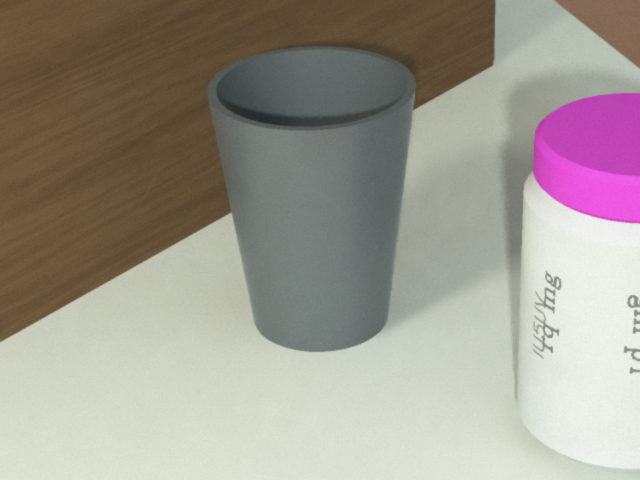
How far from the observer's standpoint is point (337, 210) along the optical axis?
0.517m

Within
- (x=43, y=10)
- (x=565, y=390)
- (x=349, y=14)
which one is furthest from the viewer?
(x=349, y=14)

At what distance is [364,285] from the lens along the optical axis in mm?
540

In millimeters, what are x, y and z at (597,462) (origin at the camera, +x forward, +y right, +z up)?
(479, 86, -69)

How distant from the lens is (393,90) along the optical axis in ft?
1.783

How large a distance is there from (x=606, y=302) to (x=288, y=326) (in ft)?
0.445

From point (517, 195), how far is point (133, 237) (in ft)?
0.534

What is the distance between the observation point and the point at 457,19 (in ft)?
2.408

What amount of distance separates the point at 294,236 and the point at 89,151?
0.313 ft

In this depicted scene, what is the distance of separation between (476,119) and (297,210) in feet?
0.723

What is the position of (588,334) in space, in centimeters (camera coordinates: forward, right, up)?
(45.9, 7.9, -2.8)

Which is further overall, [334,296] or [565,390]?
[334,296]

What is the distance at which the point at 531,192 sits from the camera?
18.37 inches

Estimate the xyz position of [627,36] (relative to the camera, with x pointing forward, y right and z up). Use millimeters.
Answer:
(2915, 577, 382)

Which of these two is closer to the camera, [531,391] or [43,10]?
[531,391]

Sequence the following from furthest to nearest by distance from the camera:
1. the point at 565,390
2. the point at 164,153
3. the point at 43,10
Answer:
the point at 164,153 → the point at 43,10 → the point at 565,390

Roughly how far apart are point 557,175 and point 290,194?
10.2 centimetres

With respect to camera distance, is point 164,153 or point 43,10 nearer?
point 43,10

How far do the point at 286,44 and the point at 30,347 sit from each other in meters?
0.170

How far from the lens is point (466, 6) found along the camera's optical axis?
73.7 centimetres

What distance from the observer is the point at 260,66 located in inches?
21.76

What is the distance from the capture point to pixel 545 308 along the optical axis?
467 millimetres

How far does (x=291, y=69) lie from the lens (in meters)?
0.558
